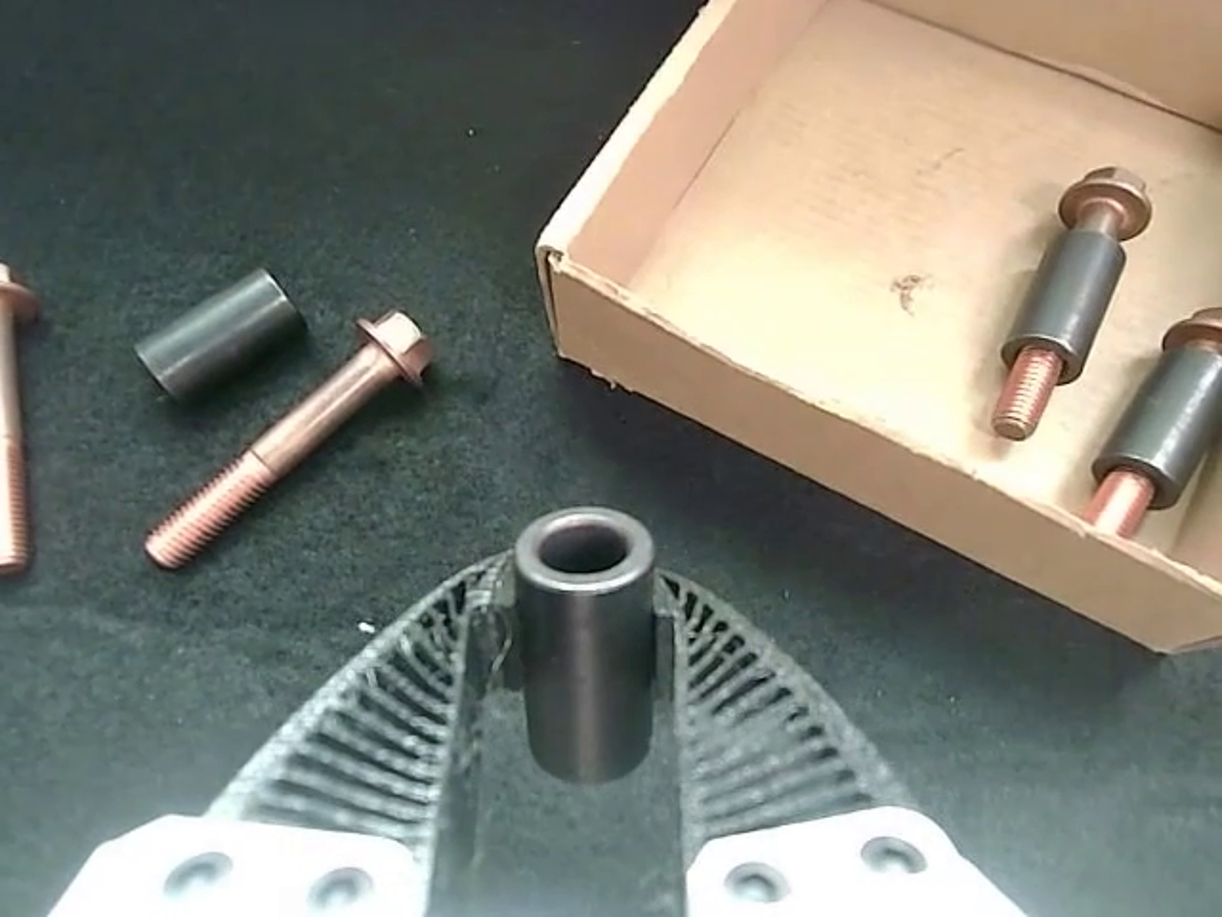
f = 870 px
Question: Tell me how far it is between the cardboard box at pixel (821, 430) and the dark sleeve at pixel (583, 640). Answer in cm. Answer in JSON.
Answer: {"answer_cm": 7.9}

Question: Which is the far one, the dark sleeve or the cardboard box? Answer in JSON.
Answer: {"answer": "cardboard box"}

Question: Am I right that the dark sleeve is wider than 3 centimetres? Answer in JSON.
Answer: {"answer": false}

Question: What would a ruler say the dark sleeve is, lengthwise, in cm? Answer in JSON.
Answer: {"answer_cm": 4.0}

